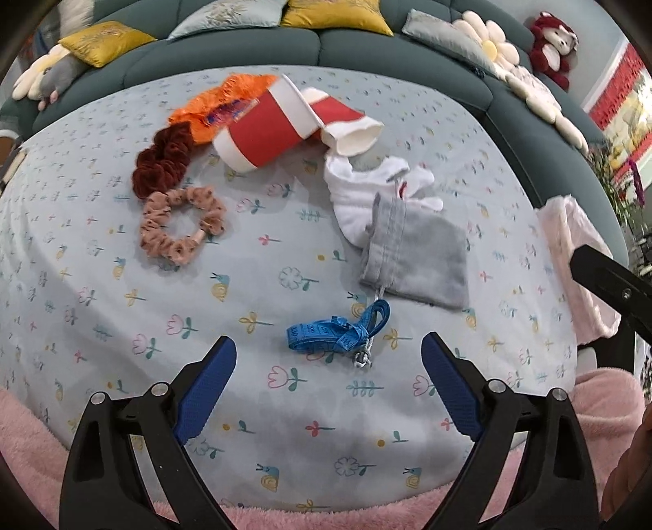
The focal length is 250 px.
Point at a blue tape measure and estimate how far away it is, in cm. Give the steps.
Location: (334, 332)
Opposite edges: (291, 348), (388, 319)
Apparent span = √((388 − 291)² + (348 − 319)²) = 101 px
True span ≈ 6.4 cm
Distance from the camera = focal length × true span ÷ apparent span = 250 × 6.4 ÷ 101 = 15.8 cm
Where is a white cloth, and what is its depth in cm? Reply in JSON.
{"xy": [355, 192], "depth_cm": 19.7}
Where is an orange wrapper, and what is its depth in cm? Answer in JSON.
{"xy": [220, 98], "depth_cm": 23.9}
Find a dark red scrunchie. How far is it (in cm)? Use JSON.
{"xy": [163, 159], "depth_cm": 18.1}
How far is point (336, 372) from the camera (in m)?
0.151
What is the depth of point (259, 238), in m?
0.184
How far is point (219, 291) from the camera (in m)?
0.161
